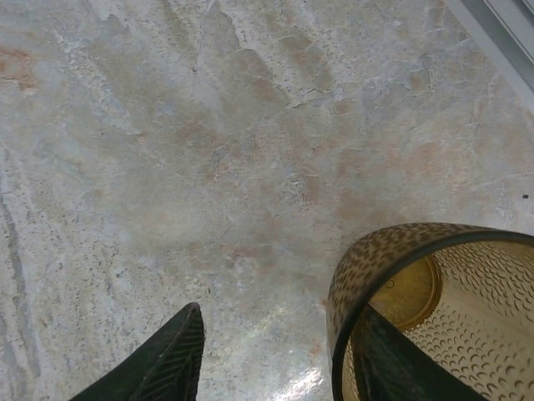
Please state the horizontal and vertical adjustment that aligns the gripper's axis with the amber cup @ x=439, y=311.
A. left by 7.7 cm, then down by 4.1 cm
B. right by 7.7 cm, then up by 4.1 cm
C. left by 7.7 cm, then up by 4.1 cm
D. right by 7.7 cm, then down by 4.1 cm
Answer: D
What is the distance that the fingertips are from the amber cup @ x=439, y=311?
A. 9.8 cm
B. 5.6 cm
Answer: A
